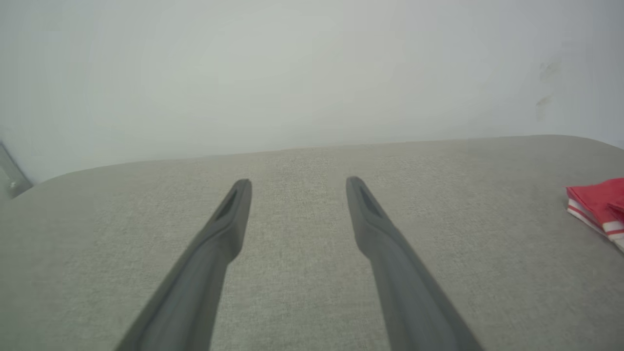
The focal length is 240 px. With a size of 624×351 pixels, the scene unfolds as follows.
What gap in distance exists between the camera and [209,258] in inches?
2.81

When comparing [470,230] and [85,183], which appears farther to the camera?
[85,183]

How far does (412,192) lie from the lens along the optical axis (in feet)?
0.97

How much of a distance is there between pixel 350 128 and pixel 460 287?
1.533 ft

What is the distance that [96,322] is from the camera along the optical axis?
0.552ft

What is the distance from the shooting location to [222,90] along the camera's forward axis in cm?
53.5

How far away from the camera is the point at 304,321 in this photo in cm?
17.0

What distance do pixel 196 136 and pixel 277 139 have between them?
0.649ft

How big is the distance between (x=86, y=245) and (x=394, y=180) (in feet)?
1.18

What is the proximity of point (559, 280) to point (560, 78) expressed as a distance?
2.281ft

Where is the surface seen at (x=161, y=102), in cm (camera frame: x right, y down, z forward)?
(-34.2, -14.9, 53.6)

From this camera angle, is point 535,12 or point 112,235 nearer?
point 112,235

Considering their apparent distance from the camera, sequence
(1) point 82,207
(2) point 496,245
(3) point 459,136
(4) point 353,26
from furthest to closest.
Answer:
(3) point 459,136
(4) point 353,26
(1) point 82,207
(2) point 496,245

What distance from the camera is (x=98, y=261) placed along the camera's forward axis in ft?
0.71

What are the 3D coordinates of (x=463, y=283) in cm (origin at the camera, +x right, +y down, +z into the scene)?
(12.5, 9.5, 19.0)

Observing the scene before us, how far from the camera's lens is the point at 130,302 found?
0.18m

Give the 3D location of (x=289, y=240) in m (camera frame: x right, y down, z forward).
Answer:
(-0.022, 0.072, 0.234)

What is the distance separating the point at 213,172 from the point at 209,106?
25.9 centimetres

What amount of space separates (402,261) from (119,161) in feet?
2.46

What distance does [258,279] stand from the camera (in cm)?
19.9

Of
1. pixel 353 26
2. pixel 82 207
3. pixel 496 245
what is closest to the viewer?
pixel 496 245

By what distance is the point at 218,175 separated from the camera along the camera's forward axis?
0.35 metres

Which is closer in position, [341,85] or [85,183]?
[85,183]
